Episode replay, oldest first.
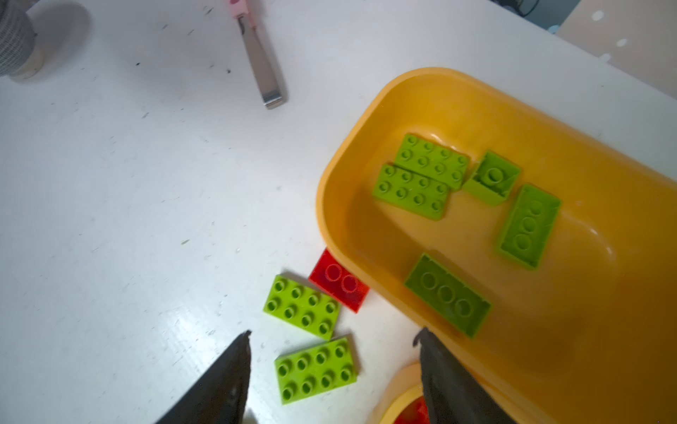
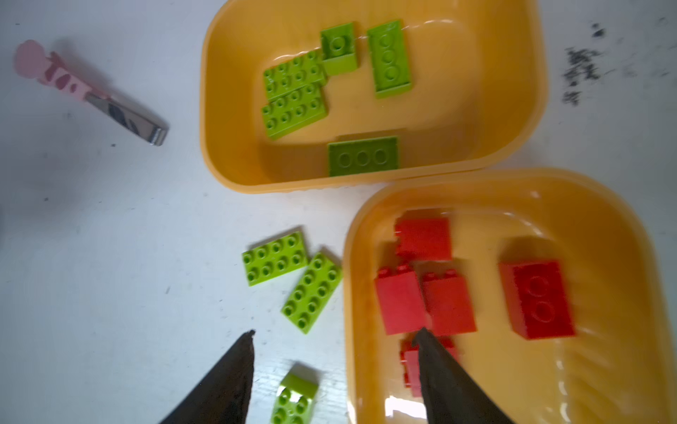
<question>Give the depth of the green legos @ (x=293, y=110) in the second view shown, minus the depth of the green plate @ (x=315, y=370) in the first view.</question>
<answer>4.2 cm</answer>
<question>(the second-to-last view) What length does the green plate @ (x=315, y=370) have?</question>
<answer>6.4 cm</answer>
